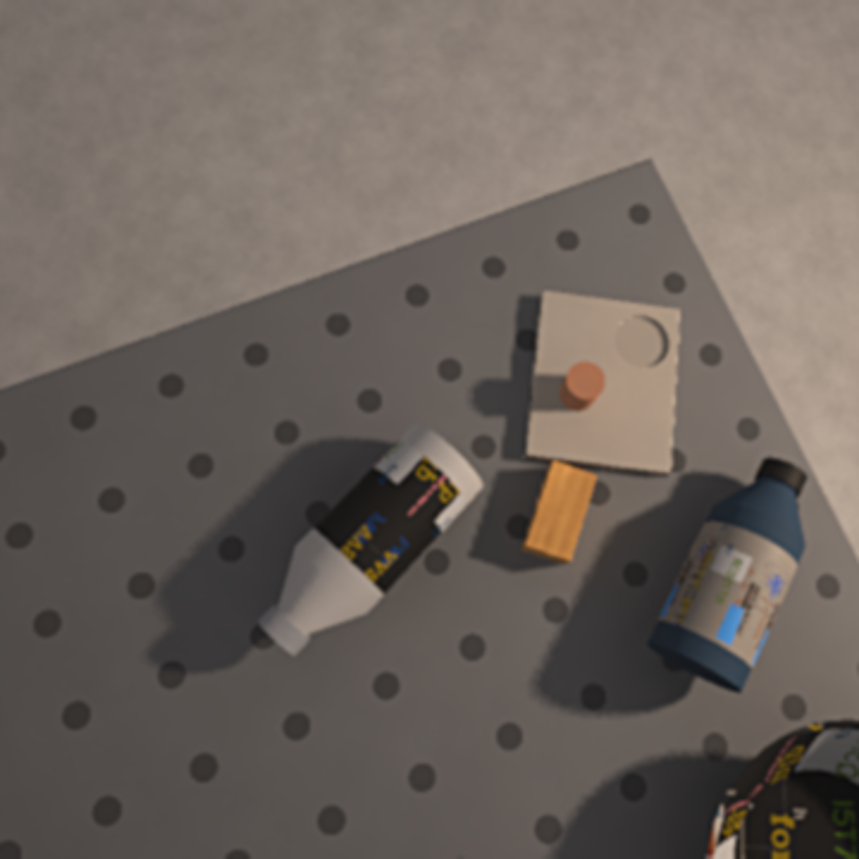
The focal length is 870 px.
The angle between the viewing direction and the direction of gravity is 14 degrees.
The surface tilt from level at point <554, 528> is 0 degrees.
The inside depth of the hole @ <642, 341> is 0.003 m.
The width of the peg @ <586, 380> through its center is 0.025 m.
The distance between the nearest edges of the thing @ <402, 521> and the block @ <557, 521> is 0.038 m.
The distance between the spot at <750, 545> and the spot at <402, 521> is 0.208 m.
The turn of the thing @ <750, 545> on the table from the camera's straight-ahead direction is 25 degrees.
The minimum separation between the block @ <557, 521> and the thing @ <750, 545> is 0.064 m.
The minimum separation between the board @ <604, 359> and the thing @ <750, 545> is 0.035 m.
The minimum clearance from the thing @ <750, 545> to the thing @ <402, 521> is 0.134 m.
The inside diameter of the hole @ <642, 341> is 0.038 m.
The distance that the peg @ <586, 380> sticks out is 0.029 m.
